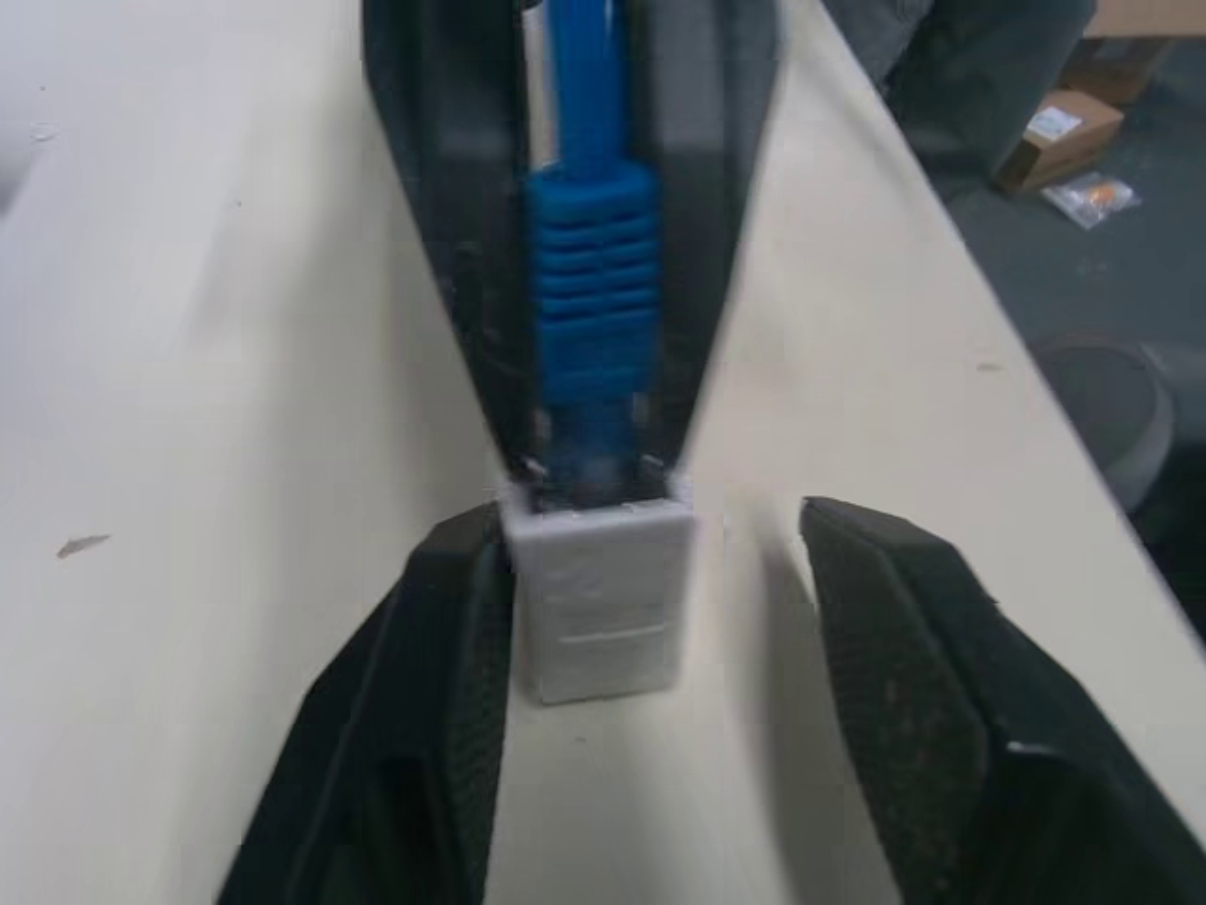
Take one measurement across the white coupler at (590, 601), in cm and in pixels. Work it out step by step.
Physical span ≈ 2.0 cm
Edges: (519, 603), (685, 599)
Span in the image = √((685 - 519)² + (603 - 599)²) = 166 px
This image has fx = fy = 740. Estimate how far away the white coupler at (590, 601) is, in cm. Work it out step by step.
Depth = focal length · physical span / span in the image = 740 · 2.0 / 166 = 8.9 cm
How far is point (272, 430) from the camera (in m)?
0.126
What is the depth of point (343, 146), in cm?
18.0
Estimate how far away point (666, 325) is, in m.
0.070
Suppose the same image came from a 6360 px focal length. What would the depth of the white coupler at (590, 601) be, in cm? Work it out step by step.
Depth = focal length · physical span / span in the image = 6360 · 2.0 / 166 = 76.6 cm
